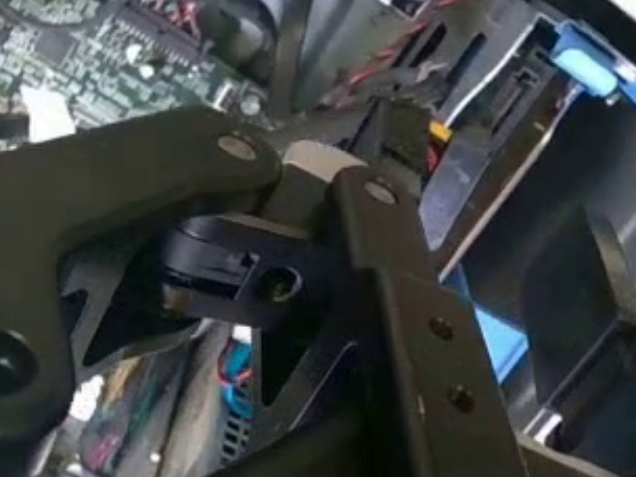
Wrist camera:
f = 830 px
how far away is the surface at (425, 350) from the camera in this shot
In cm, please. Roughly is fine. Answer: 8
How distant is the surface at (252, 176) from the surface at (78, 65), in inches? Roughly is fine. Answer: 10
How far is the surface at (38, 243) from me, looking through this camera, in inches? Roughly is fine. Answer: 3
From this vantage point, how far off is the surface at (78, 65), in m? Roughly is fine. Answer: 0.33
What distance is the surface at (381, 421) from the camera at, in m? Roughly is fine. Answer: 0.08
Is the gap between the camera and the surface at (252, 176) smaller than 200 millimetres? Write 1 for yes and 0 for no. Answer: 1
